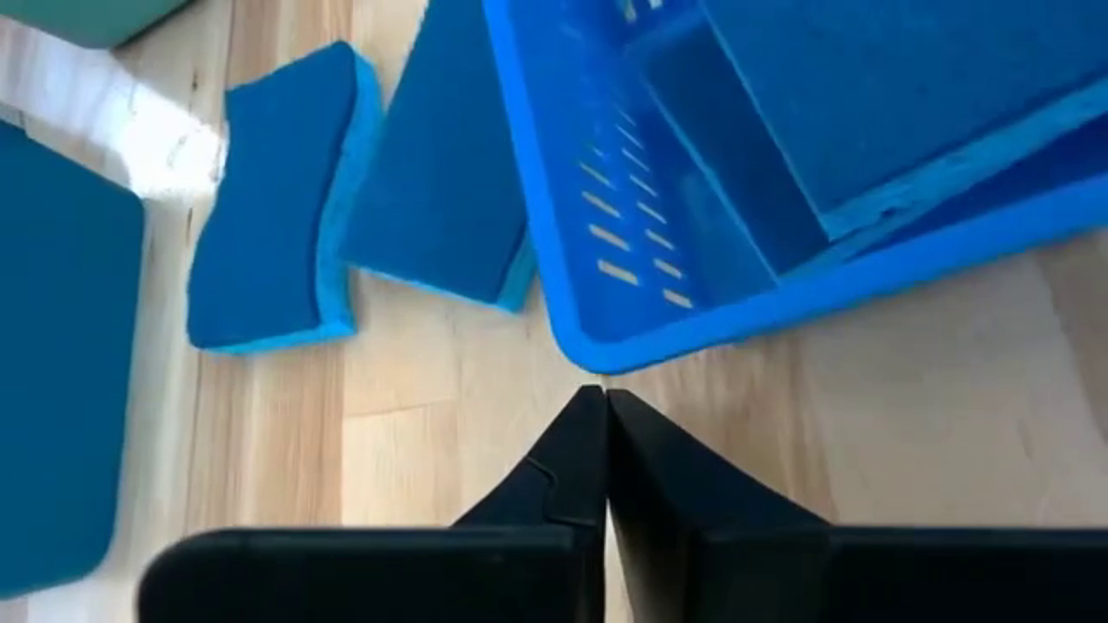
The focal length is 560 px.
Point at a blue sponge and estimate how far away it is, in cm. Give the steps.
Pixel: (267, 284)
Endpoints: (266, 350), (302, 60)
Size in pixels = √((302 - 266)² + (350 - 60)²) = 292 px
True size ≈ 10.7 cm
Distance = focal length × true size / size in pixels = 560 × 10.7 / 292 = 20.5 cm
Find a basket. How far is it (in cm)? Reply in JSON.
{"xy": [689, 258], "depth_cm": 13.1}
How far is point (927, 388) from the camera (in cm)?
11.0
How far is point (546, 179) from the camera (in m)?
0.083
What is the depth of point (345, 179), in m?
0.186
